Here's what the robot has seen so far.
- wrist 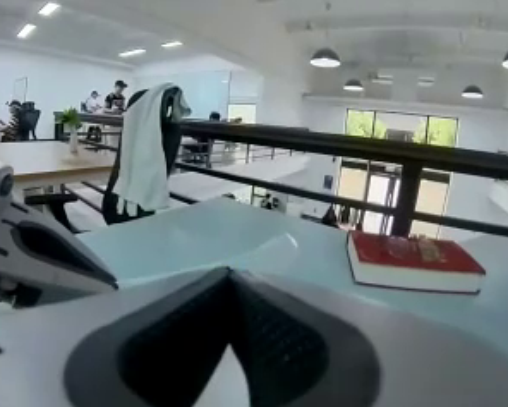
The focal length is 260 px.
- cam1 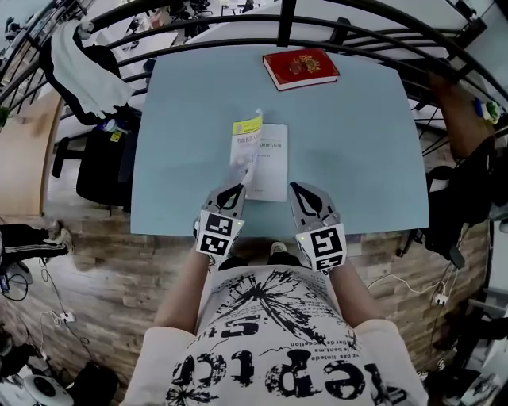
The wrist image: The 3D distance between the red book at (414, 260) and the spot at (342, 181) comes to 6.96 m.
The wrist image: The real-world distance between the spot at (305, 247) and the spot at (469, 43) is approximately 6.33 m.
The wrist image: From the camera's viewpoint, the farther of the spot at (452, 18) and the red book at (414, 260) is the spot at (452, 18).
